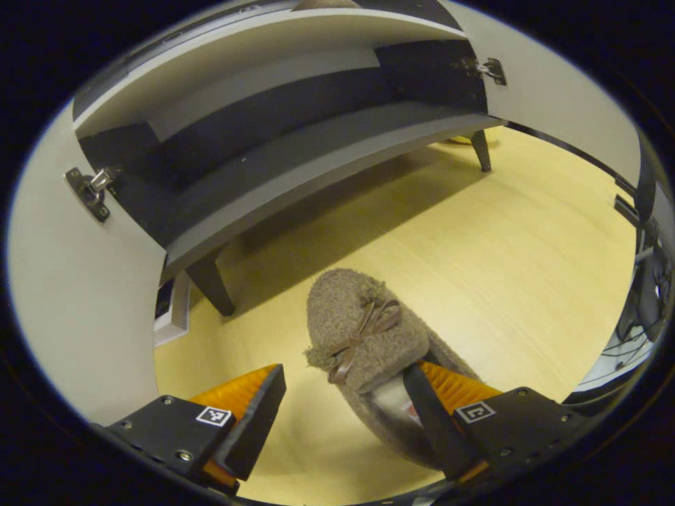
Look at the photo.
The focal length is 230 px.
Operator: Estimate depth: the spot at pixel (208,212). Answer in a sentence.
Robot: The camera's distance to the spot at pixel (208,212) comes out to 18.1 cm.
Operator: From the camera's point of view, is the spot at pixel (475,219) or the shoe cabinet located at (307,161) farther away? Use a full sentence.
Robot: Out of the shoe cabinet located at (307,161) and the spot at pixel (475,219), the one further from the camera is the spot at pixel (475,219).
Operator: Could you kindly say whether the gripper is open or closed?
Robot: The gripper is open.
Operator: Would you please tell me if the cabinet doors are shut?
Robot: No, the cabinet doors are open.
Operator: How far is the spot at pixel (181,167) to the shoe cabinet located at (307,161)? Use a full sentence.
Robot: Taking depth into account, the spot at pixel (181,167) and the shoe cabinet located at (307,161) are 24.9 cm apart.
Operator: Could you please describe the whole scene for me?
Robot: A gripper with orange and black fingers is reaching toward a fuzzy brown slipper with a bow on a light wood-coloured surface. Behind it is a low cabinet with dark legs, its two pale doors swung open to show a dark, empty-looking interior. Some cables are visible off to the right.
